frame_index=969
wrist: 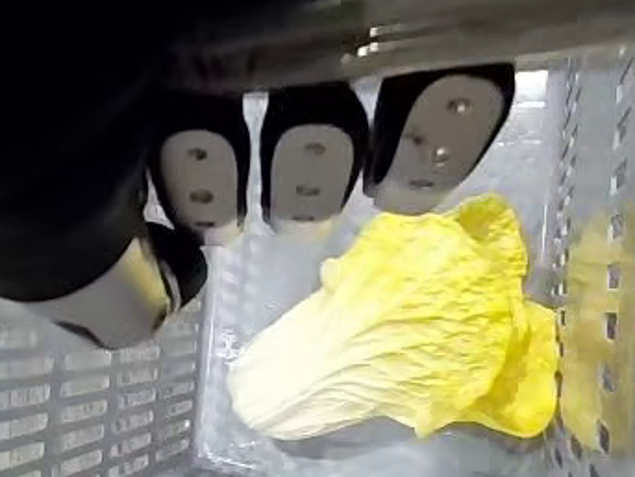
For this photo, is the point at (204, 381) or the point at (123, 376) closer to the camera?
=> the point at (123, 376)
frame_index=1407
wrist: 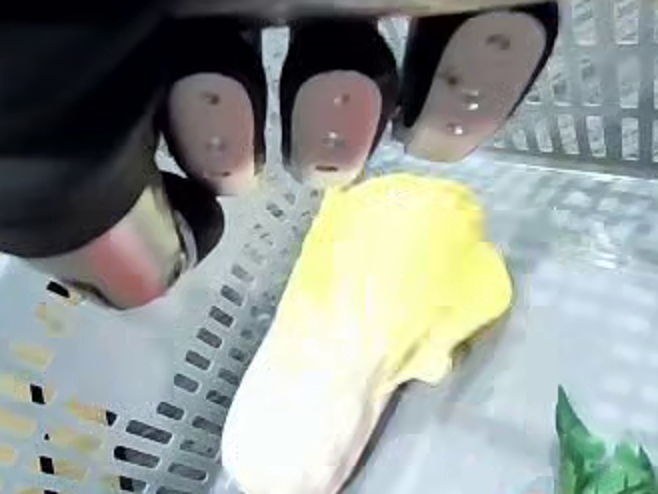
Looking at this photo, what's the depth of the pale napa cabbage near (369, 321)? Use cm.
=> 28.6 centimetres
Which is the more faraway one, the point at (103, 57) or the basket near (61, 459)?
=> the basket near (61, 459)
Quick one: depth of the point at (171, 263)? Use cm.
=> 10.1 centimetres
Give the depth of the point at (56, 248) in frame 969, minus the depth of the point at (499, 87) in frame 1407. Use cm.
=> -2.6 centimetres
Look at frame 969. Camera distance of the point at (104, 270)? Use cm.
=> 7.8 centimetres
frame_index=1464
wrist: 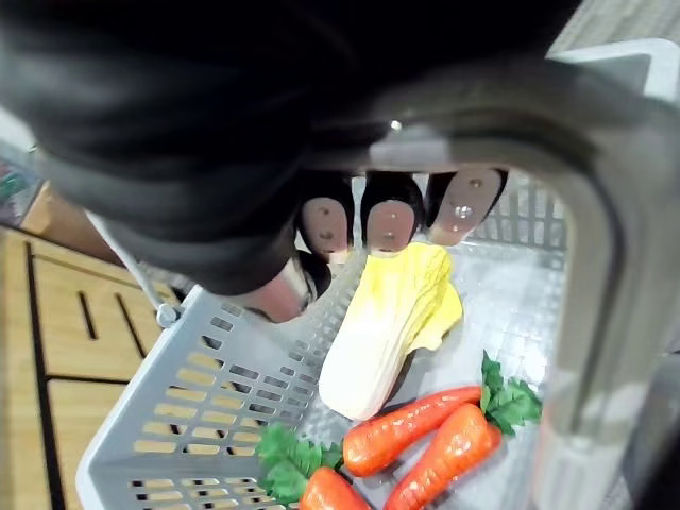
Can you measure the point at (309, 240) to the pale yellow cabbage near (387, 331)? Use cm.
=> 20.9 centimetres
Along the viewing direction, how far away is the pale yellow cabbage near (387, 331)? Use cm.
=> 28.8 centimetres
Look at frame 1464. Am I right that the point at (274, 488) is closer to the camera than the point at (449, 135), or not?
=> no
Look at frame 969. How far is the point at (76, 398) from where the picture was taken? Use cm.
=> 27.3 centimetres
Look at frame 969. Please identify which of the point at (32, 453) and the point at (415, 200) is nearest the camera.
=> the point at (415, 200)
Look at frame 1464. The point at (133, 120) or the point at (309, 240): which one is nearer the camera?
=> the point at (133, 120)
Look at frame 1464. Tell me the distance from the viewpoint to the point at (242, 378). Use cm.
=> 27.7 centimetres
